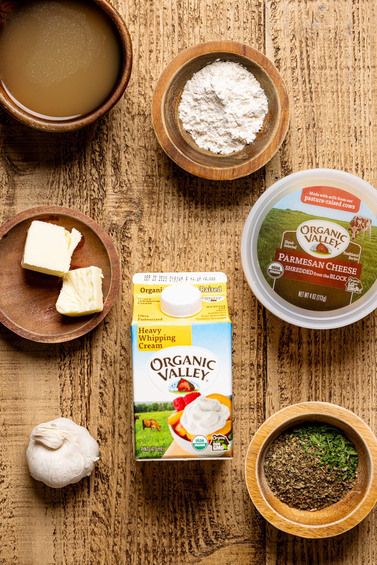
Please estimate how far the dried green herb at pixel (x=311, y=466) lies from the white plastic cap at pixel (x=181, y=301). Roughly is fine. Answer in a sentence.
The actual distance between the dried green herb at pixel (x=311, y=466) and the white plastic cap at pixel (x=181, y=301) is close to 16cm.
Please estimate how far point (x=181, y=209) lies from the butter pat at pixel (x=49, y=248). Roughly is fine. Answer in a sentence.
The actual distance between point (x=181, y=209) and the butter pat at pixel (x=49, y=248) is close to 11cm.
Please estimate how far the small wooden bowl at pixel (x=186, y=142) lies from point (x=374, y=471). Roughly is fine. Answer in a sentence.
The actual distance between the small wooden bowl at pixel (x=186, y=142) and point (x=374, y=471) is close to 28cm.
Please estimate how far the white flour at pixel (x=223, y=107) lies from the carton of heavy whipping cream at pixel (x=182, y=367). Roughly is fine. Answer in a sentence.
The actual distance between the white flour at pixel (x=223, y=107) and the carton of heavy whipping cream at pixel (x=182, y=367) is close to 20cm.
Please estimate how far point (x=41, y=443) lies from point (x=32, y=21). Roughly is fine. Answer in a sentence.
The actual distance between point (x=41, y=443) and point (x=32, y=21) is close to 31cm.
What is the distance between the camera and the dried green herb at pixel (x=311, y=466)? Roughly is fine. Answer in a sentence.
The distance between the lens and the dried green herb at pixel (x=311, y=466) is 44cm.
